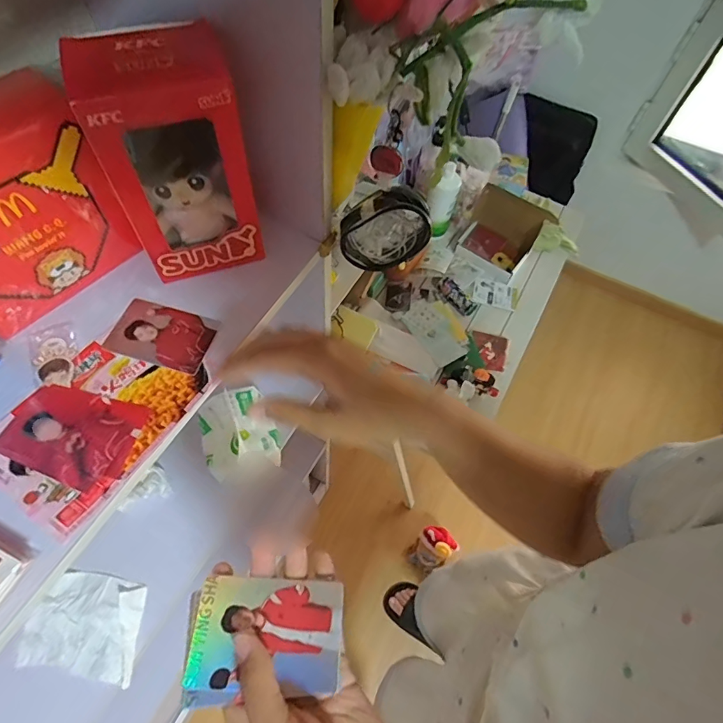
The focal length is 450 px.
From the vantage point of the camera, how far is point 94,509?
1.091 ft

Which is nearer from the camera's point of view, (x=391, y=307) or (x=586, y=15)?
(x=586, y=15)

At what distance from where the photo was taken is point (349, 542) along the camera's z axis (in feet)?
4.636

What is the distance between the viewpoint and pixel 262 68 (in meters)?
0.358

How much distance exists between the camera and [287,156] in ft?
1.343

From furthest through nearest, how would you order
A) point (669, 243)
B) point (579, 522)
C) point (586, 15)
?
point (669, 243)
point (579, 522)
point (586, 15)

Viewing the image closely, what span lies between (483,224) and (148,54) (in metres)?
0.845

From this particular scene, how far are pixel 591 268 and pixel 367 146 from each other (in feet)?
5.255

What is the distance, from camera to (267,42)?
338 mm

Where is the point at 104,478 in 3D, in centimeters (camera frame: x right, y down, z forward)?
(-19.8, 9.0, 34.2)

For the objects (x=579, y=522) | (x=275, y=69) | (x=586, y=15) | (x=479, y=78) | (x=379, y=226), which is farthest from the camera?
(x=479, y=78)

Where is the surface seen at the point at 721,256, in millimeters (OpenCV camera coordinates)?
(1136, -331, 1405)

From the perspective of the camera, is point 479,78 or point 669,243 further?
point 669,243

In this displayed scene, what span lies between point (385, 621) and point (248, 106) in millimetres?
1404

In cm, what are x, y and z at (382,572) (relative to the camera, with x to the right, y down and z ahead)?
(6.5, 66.2, 139.9)

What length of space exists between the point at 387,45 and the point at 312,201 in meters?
0.148

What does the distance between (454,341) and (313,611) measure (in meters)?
0.678

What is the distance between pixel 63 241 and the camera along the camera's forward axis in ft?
1.242

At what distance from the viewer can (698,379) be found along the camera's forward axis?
1745 mm

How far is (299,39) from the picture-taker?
0.319m

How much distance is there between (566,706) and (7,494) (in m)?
0.416

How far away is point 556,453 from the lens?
15.26 inches

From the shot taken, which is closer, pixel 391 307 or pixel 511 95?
pixel 391 307
